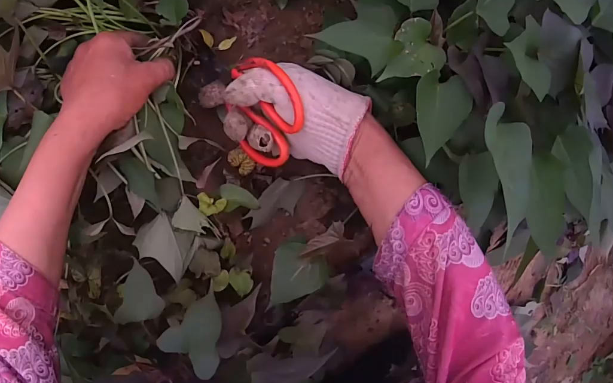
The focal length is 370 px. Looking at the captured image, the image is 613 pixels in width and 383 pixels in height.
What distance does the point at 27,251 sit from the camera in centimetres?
19.8

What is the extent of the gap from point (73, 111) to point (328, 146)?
0.656 feet

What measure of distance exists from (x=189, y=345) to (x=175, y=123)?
188 millimetres

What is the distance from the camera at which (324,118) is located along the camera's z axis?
0.284 m

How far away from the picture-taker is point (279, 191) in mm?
374

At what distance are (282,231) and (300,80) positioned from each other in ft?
0.646

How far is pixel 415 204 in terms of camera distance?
27.0 cm

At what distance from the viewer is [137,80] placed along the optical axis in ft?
0.837

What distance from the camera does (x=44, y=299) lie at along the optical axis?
0.701 feet

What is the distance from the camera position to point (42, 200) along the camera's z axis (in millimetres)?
206

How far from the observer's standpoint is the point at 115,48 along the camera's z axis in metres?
0.242

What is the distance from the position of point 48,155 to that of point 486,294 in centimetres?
33.2

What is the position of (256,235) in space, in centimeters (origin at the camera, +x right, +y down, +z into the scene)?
(-5.8, 5.0, 42.0)

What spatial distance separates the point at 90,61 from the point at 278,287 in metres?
0.257

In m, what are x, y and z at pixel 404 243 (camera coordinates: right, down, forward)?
(0.076, 0.038, 0.271)

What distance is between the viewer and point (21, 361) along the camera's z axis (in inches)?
6.81

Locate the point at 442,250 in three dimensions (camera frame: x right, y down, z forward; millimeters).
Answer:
(101, 40, 252)
